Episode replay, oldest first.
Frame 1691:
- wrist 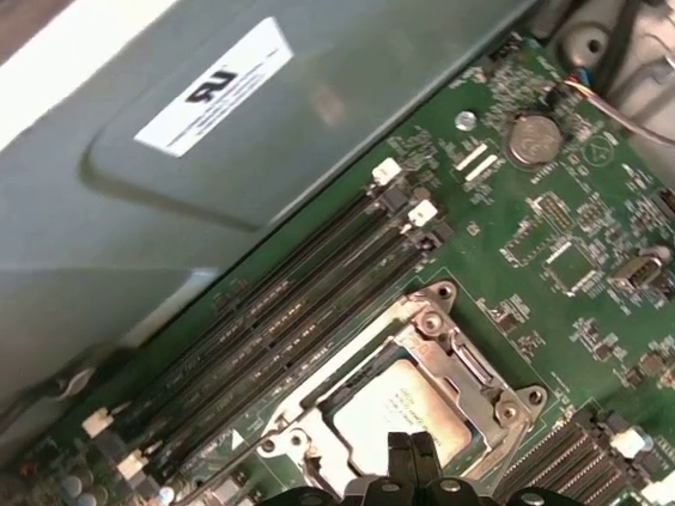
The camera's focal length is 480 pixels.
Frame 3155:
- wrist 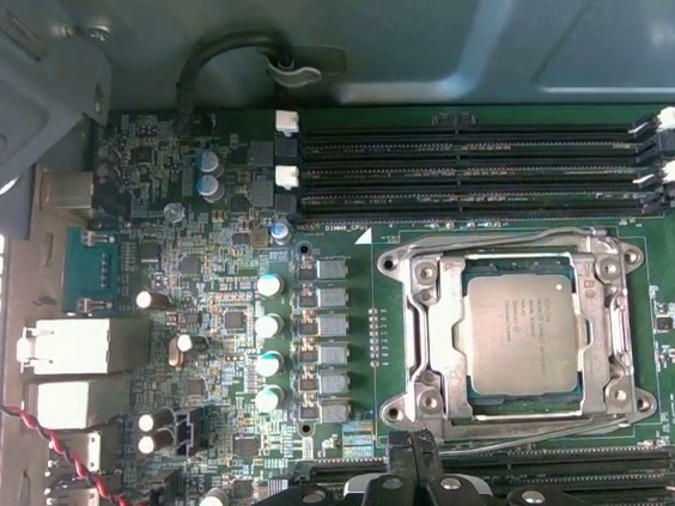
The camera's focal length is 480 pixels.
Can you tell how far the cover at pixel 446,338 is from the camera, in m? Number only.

0.171

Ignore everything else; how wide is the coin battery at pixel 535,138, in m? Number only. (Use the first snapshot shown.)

0.022

